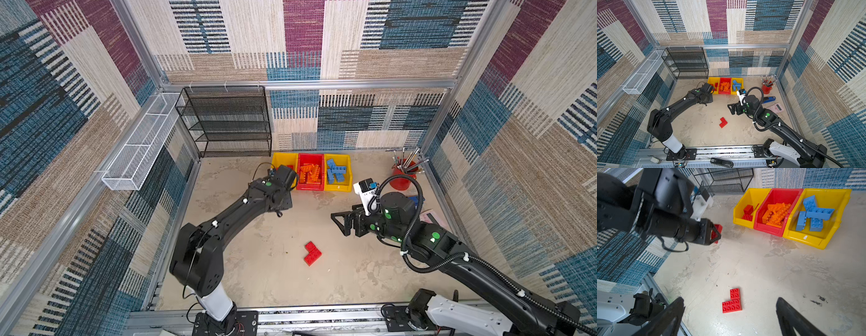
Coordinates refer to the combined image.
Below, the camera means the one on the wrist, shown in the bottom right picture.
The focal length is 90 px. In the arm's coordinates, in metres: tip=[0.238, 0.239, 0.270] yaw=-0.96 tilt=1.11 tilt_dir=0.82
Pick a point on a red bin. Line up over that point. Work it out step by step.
Red bin: at (768, 229)
Going straight down, the gripper lands at: (761, 314)
Error right in the picture ≈ 0.084 m
Error up in the picture ≈ 0.265 m
Picture right, in the arm's axes = (cos(yaw), sin(yaw)) = (cos(-0.96), sin(-0.96)) = (0.574, -0.819)
Picture up, in the arm's axes = (-sin(yaw), cos(yaw)) = (0.819, 0.574)
Move = error right * picture right + error up * picture up = 0.084 * (0.574, -0.819) + 0.265 * (0.819, 0.574) = (0.265, 0.083) m
Goal = tip + move = (0.238, 0.239) + (0.265, 0.083) = (0.503, 0.322) m
Distance to move = sqrt(0.265^2 + 0.083^2) = 0.278 m
Already lined up (within 0.02 m)? 0.278 >= 0.02, so no
